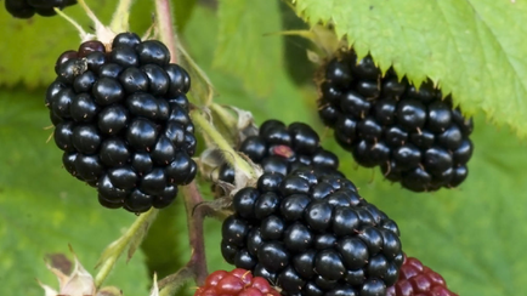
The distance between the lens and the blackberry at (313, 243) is 17.0 cm.
